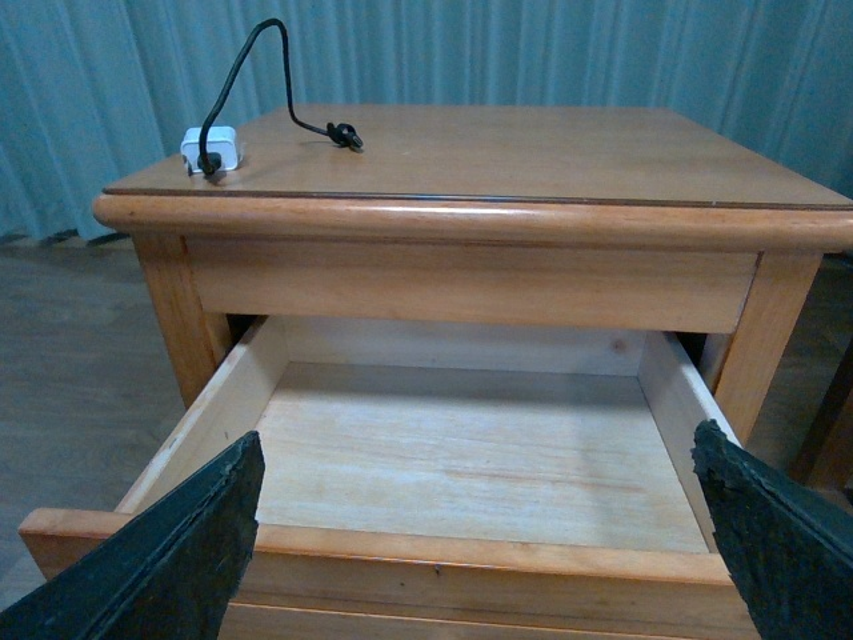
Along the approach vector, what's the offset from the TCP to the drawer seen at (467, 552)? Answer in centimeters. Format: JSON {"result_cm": 6.9}
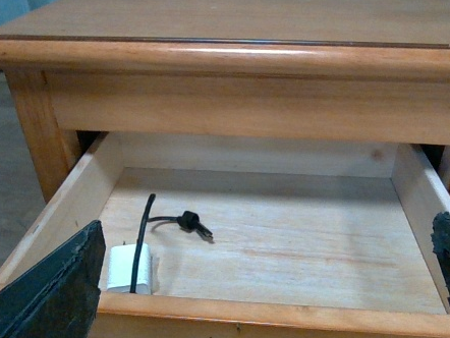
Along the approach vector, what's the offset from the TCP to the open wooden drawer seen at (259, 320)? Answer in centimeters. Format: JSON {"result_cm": 6.4}
